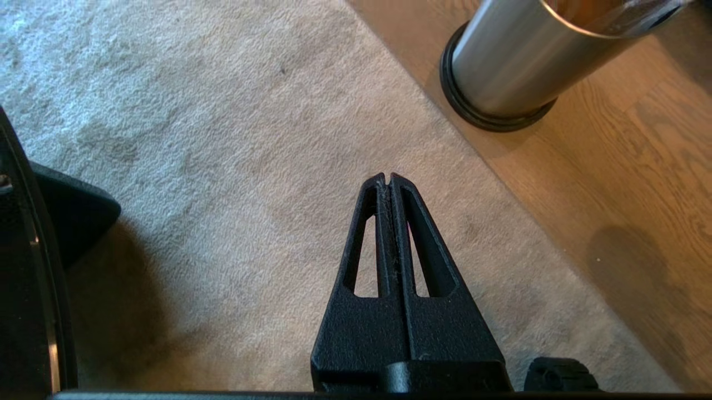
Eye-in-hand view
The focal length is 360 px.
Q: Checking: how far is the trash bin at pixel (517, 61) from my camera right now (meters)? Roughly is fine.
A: 0.49
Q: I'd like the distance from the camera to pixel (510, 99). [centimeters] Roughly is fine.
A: 59
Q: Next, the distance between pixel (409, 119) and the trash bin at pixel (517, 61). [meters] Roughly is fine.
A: 0.23
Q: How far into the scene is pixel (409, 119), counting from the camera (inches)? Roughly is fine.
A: 27
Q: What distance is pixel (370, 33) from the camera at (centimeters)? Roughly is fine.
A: 70
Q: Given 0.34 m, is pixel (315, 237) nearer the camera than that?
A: no
